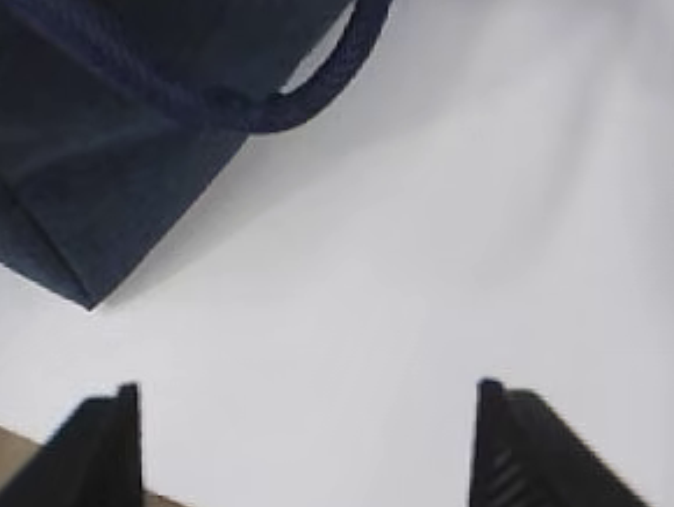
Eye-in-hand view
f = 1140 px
[request] Estimate depth: the point at (600, 84). Measure in cm. Format: JSON
[reply] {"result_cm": 47.6}
[request] What depth does the camera see the point at (375, 119) at, in cm? Format: JSON
[reply] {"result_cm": 48.2}
[request] Measured from the camera, is the point at (528, 217) farther than the point at (115, 173)? Format: JSON
[reply] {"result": true}
[request] Guess how far the point at (570, 410) is from the lens. Measure in cm. Format: JSON
[reply] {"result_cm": 44.4}
[request] the depth at the point at (231, 261), in cm? Format: JSON
[reply] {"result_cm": 47.2}
[request] The point at (417, 501) closer than 30 cm to the lens? Format: JSON
[reply] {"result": false}
